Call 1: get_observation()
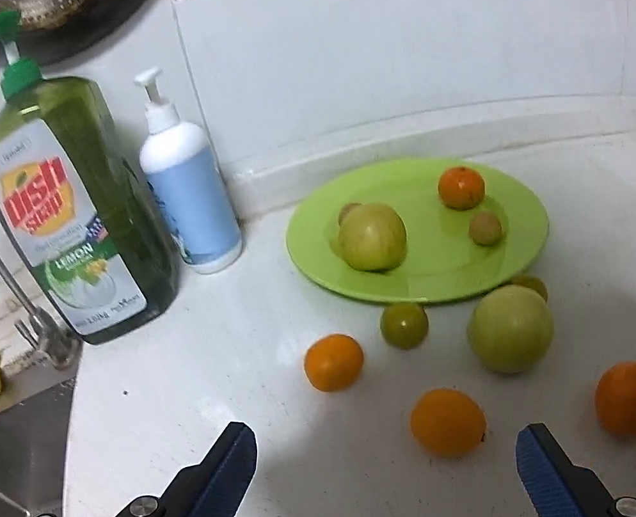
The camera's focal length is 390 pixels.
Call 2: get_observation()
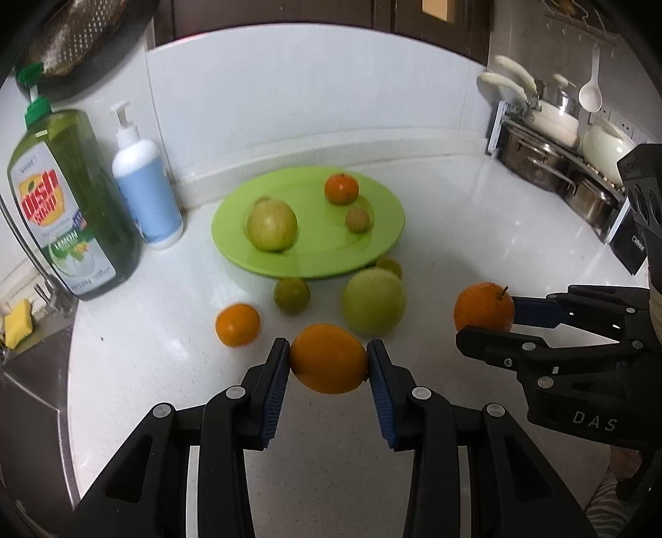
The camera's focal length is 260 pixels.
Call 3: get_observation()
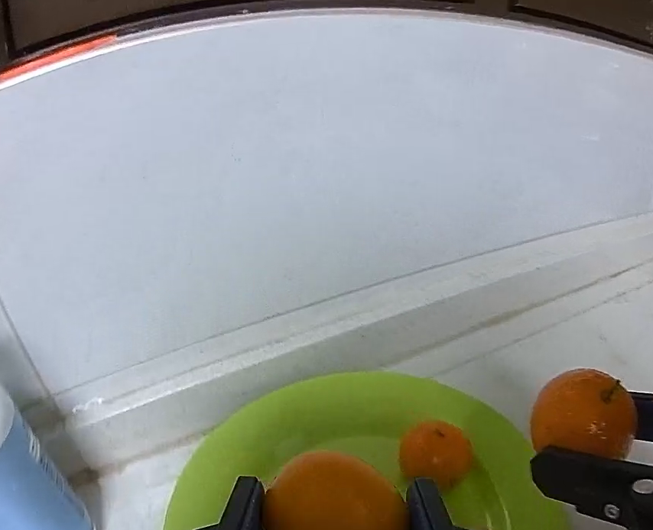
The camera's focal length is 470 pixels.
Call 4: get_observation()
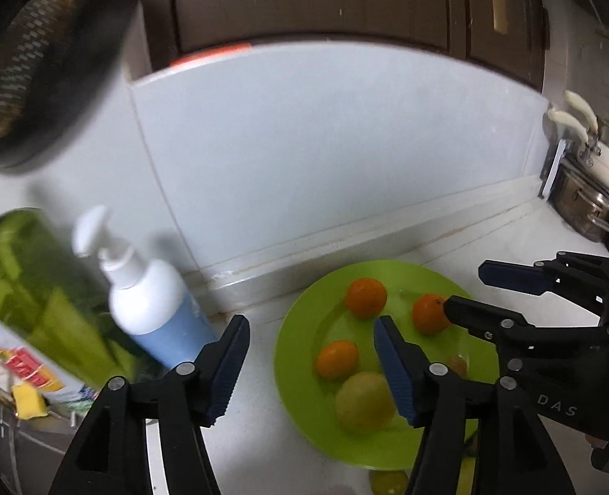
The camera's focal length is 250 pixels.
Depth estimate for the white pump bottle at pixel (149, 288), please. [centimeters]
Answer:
Roughly 14 cm
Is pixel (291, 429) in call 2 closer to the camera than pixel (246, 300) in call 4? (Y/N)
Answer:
Y
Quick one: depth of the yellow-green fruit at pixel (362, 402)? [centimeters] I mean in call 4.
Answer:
Roughly 15 cm
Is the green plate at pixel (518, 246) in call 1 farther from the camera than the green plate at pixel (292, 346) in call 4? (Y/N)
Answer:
Y
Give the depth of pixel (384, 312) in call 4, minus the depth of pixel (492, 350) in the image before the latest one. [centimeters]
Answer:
-11 cm
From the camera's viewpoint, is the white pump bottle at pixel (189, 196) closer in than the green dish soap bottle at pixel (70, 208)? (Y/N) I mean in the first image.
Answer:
N
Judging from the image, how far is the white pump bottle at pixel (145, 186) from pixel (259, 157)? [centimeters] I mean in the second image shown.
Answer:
Roughly 18 cm
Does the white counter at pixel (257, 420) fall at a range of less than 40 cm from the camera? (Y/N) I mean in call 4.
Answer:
Y
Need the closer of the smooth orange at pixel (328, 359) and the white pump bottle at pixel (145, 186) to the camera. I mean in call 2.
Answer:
The smooth orange
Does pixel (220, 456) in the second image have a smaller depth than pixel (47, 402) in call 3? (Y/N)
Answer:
Y
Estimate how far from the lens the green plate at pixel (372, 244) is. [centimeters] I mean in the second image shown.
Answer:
Roughly 24 cm
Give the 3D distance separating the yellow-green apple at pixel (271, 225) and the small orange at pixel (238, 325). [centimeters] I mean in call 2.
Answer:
Roughly 10 cm
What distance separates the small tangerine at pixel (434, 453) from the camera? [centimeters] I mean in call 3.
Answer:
Roughly 23 cm
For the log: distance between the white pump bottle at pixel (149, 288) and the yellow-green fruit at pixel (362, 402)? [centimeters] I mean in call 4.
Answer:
Roughly 16 cm
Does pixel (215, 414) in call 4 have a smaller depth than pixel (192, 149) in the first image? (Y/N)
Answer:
Y
